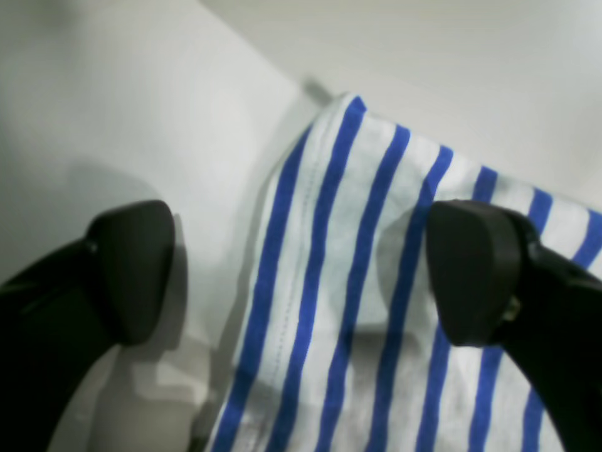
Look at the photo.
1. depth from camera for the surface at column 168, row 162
Approximately 12.4 cm.
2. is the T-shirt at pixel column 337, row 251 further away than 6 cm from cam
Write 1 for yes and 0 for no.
1
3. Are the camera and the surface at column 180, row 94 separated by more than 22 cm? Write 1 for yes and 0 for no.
0
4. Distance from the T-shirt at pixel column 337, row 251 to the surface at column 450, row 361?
About 5.4 cm.
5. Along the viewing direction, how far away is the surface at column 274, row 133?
Depth: 12.5 cm.
